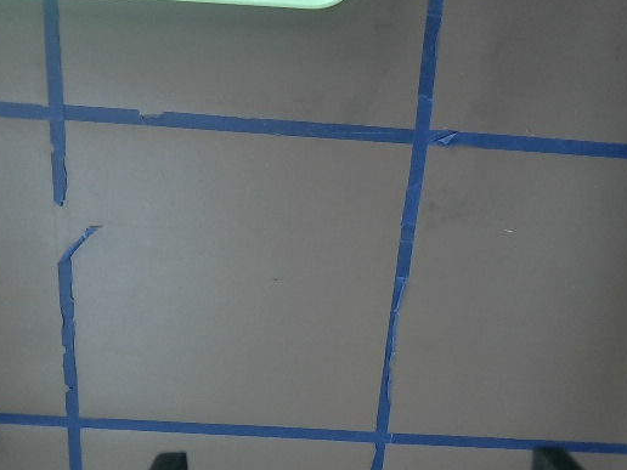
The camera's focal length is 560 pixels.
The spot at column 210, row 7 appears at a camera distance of 0.361 m.
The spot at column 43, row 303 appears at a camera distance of 0.411 m.
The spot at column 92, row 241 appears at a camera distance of 0.399 m.
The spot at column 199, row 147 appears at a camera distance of 0.384 m.
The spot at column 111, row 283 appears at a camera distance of 0.408 m.
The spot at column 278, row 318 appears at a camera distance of 0.417 m.
